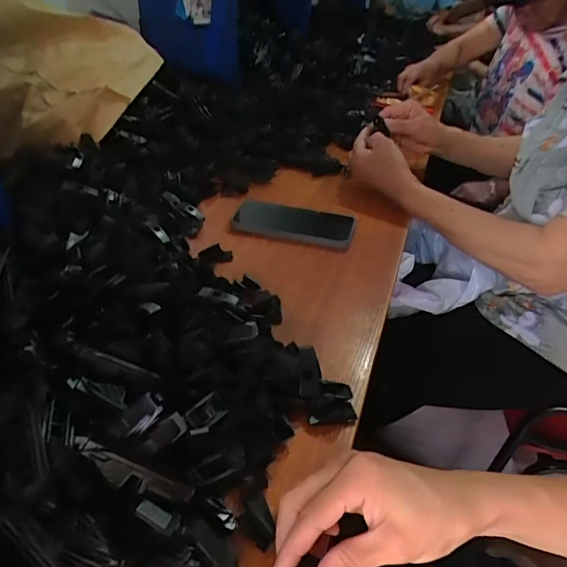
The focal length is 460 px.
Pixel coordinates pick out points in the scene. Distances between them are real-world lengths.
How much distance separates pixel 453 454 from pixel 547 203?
497 millimetres

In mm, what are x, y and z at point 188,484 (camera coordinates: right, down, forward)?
(-61, 129, 295)

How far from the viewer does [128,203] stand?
1.931ft

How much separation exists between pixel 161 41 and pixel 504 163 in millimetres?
950

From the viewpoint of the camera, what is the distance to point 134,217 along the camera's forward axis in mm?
587

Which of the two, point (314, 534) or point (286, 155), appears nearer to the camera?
point (314, 534)

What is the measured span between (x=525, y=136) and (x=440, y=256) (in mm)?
241

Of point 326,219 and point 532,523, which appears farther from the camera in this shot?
point 326,219

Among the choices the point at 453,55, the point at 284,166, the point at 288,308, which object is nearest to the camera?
the point at 288,308

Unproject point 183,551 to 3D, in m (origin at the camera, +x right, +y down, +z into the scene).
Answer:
(-0.060, 0.161, 0.275)

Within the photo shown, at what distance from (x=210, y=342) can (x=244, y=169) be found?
0.433 metres

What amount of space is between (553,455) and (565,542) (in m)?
0.477

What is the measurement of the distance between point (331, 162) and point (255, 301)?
421 mm

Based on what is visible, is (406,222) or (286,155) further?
(286,155)

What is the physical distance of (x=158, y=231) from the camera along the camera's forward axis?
21.95 inches

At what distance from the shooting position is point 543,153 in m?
0.637

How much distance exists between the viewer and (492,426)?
824mm

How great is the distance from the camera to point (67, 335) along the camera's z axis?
1.203ft

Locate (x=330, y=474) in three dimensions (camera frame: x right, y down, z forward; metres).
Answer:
(0.029, 0.117, 0.282)

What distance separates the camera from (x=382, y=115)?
75.5 cm

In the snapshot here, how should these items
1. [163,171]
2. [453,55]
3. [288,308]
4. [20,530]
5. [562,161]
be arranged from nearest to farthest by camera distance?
[20,530]
[288,308]
[562,161]
[163,171]
[453,55]

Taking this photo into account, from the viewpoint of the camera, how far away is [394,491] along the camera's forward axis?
0.850ft

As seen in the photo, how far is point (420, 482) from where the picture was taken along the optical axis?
0.859 feet
